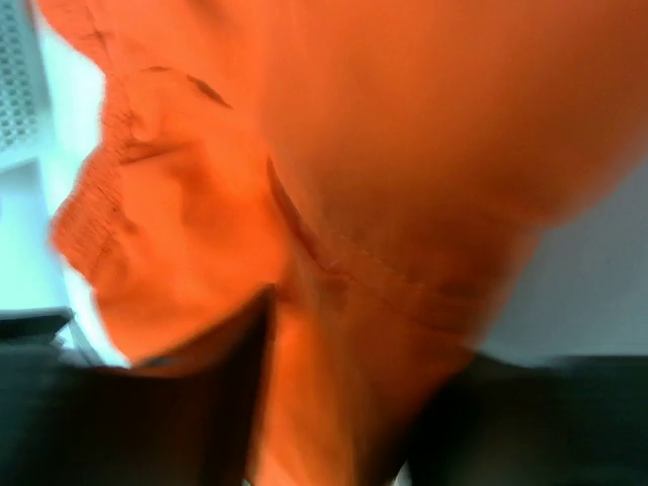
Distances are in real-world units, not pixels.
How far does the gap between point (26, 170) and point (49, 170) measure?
123 millimetres

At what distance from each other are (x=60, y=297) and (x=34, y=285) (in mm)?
51

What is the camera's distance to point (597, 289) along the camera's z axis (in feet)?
0.402

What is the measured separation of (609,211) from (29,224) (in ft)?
2.608

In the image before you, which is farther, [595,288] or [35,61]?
[35,61]

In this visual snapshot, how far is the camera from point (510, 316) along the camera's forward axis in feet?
0.480

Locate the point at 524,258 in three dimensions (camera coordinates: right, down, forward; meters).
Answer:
(0.070, 0.007, 0.139)

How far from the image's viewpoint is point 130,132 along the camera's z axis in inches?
9.26

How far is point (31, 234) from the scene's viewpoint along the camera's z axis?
666 mm

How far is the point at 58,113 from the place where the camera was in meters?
0.457

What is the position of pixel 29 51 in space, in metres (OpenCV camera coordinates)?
(-0.314, -0.198, 0.420)

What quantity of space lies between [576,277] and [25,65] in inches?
21.14

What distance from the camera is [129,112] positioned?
23.5cm

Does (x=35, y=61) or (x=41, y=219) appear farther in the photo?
(x=41, y=219)

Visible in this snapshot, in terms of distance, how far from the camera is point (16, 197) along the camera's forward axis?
63.2 cm

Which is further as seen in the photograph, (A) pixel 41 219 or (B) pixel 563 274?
(A) pixel 41 219

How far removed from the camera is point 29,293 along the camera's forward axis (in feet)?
2.292

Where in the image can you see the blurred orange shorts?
(354,152)
